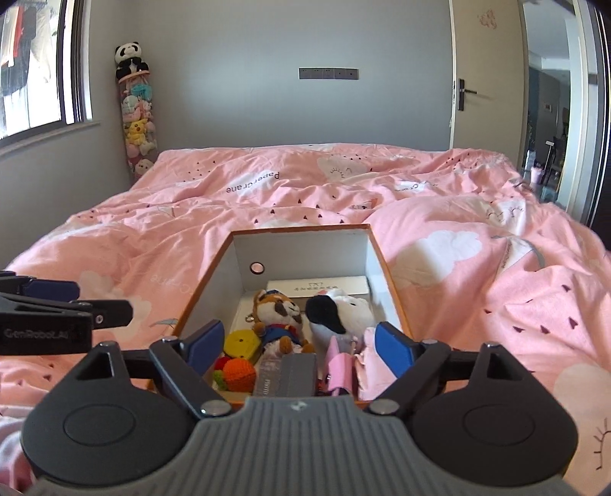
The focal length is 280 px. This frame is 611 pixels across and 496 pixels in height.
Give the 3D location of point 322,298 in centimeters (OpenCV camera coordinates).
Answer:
(2.3, 4.8, 32.5)

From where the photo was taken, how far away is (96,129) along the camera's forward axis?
147.6 centimetres

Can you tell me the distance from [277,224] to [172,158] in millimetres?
865

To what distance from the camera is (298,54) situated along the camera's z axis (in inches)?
67.10

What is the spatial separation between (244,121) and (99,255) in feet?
6.030

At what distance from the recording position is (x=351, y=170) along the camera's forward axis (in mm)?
1019

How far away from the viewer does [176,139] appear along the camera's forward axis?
1999 millimetres

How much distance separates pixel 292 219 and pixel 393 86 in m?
1.802

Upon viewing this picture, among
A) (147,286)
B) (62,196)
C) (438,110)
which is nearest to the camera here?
(147,286)

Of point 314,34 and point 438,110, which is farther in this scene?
point 438,110

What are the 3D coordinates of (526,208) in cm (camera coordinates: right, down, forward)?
(56.6, -12.0, 54.8)

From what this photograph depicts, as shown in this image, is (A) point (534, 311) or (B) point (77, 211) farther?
(B) point (77, 211)

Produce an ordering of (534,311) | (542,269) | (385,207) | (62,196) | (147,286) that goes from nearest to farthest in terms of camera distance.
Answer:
(534,311)
(542,269)
(147,286)
(385,207)
(62,196)

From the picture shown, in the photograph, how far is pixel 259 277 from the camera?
0.473 meters

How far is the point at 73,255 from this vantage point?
1.241ft

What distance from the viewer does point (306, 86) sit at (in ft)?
6.007

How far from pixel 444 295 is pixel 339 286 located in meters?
0.163

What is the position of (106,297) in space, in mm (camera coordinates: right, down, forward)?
(-336, 69, 403)

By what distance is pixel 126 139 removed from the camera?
1.782 m

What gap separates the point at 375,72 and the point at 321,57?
1.345ft

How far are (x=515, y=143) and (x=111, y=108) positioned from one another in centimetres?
330.4

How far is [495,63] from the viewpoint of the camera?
4.815 feet

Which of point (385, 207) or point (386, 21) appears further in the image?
point (386, 21)
